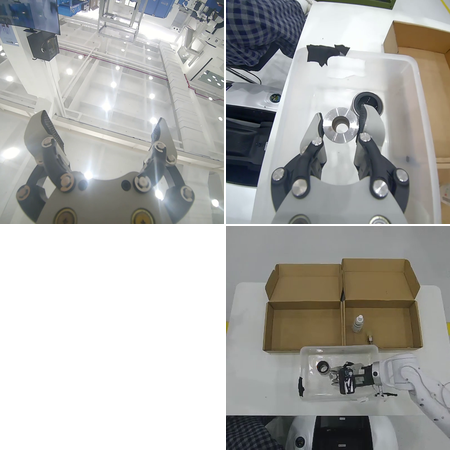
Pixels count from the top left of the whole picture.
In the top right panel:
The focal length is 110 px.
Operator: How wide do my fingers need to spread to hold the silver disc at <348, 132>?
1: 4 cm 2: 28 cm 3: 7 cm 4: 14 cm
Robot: 1
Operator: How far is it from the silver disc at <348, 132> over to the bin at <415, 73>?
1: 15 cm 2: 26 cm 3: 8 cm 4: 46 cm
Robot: 1
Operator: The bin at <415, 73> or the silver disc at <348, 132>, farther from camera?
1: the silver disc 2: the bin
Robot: 2
